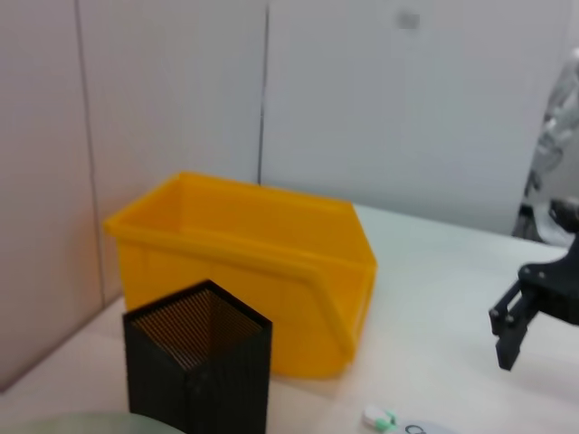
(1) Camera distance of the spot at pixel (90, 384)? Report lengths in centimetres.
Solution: 45.3 centimetres
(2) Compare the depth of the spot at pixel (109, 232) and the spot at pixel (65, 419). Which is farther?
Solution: the spot at pixel (109, 232)
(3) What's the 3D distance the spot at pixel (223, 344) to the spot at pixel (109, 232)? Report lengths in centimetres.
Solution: 13.4 centimetres
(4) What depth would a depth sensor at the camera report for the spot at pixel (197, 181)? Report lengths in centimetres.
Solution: 56.2 centimetres
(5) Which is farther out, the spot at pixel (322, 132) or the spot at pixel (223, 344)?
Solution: the spot at pixel (322, 132)
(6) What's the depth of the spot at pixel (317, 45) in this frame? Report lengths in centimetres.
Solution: 79.0 centimetres
